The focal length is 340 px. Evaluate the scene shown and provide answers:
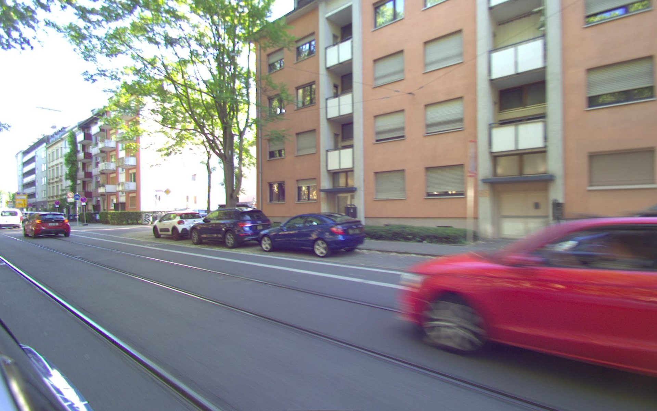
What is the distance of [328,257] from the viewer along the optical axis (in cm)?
1076

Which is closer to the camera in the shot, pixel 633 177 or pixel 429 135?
pixel 633 177

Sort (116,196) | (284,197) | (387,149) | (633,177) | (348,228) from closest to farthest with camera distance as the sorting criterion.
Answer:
(348,228)
(633,177)
(387,149)
(284,197)
(116,196)

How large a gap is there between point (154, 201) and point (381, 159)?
25443mm

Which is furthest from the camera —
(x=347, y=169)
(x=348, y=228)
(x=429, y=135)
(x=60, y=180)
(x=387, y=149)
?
(x=60, y=180)

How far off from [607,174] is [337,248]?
9.86m

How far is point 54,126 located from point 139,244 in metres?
76.9

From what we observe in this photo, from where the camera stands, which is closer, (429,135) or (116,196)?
(429,135)

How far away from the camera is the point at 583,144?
1198cm

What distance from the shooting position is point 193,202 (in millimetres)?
42772

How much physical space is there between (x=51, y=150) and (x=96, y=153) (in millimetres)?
32957

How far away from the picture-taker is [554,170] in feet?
40.4

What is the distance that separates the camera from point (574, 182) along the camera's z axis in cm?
1215

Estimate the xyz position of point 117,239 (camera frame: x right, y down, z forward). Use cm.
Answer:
(-1226, 201, 2030)

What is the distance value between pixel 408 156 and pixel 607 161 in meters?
7.40

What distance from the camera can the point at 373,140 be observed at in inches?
699

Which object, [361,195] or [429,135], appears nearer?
[429,135]

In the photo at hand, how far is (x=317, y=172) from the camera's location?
20312 millimetres

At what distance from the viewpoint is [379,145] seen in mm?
17486

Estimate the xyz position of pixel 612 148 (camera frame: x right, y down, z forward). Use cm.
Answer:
(972, -183, 1148)

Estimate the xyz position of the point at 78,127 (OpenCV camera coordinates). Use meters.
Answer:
(-38.09, -11.69, 53.20)

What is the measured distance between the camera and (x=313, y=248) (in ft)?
36.6

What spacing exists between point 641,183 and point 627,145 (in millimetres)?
1329
